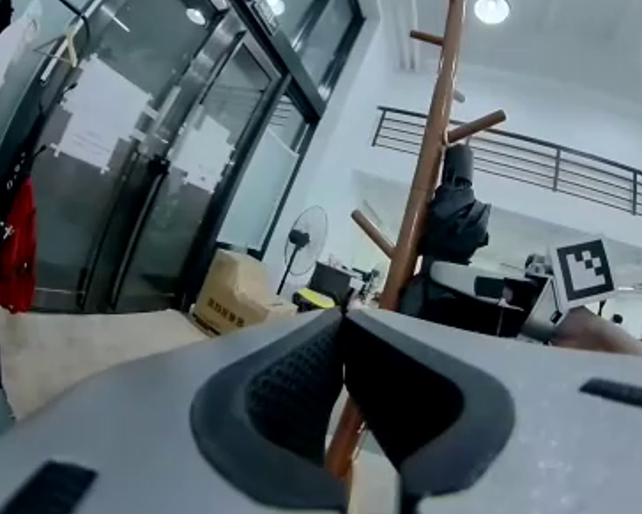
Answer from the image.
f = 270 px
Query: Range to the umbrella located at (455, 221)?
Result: approximately 0.269 meters
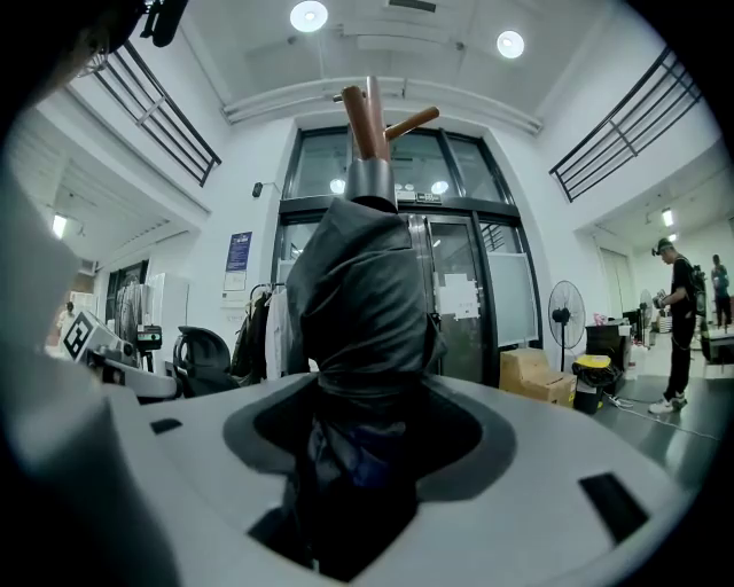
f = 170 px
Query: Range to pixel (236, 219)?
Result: approximately 1.648 meters
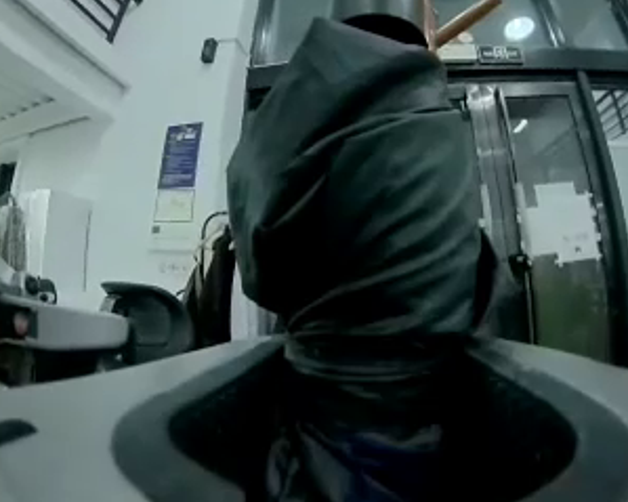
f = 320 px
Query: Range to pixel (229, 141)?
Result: approximately 1.999 meters
